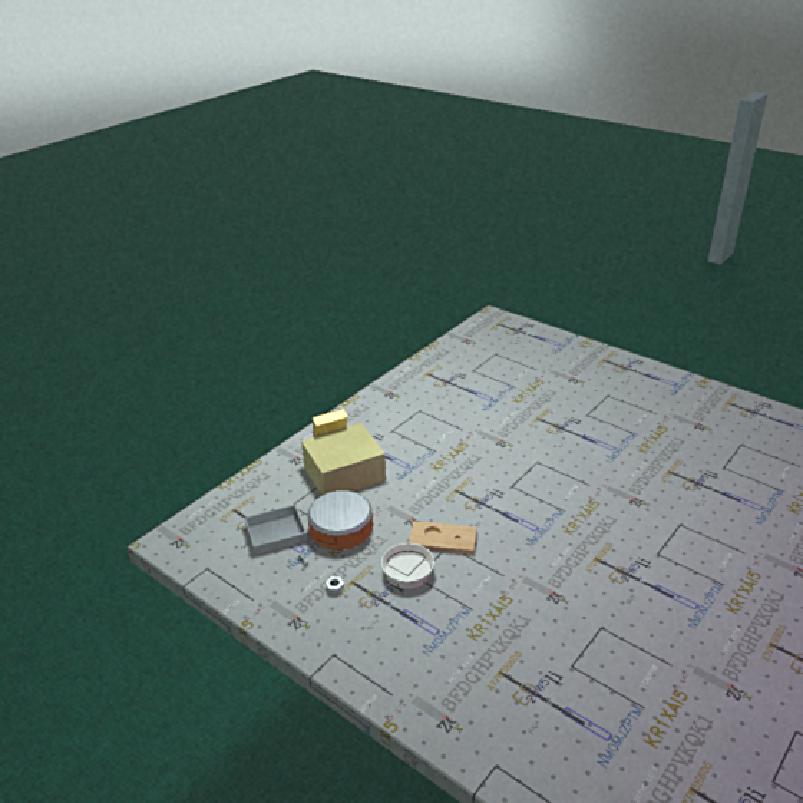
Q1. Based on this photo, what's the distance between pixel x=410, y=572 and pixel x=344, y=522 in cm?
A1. 10.8

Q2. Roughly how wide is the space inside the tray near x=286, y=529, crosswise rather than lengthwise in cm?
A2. 5.6

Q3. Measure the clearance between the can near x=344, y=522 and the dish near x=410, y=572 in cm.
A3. 4.4

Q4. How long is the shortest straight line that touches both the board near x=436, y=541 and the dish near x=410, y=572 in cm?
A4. 1.1

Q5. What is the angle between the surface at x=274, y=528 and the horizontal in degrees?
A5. 0

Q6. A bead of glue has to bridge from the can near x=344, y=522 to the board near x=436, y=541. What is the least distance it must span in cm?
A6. 5.1

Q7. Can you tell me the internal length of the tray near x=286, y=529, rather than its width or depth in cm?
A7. 6.6

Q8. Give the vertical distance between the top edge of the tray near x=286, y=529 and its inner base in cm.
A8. 1.4

